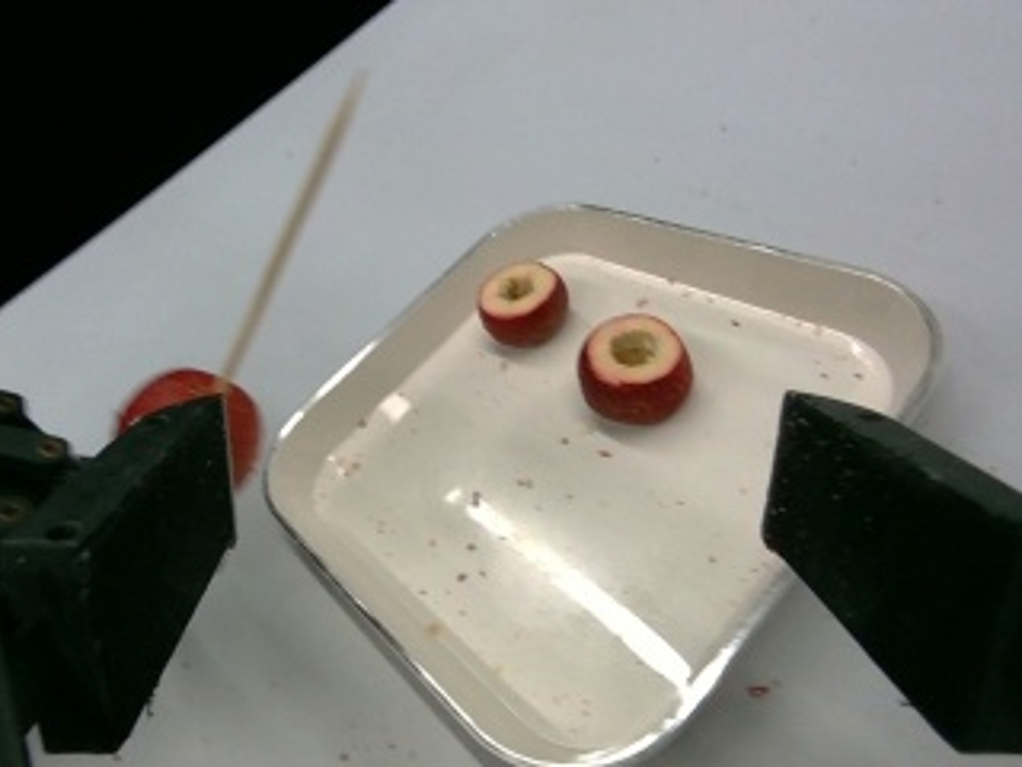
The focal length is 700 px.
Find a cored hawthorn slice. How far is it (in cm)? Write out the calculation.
Pixel: (633, 356)
Endpoints: (579, 369), (691, 369)
Size in the image = 691 - 579 = 112 px
Real size ~ 2.9 cm
Depth = focal length * real size / size in the image = 700 * 2.9 / 112 = 18.1 cm
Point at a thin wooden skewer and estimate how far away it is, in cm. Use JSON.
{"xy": [336, 132], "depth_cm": 42.4}
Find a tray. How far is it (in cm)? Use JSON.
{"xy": [528, 535], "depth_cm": 18.7}
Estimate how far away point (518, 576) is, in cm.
18.1
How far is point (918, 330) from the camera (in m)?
0.17
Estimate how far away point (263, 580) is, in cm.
21.9
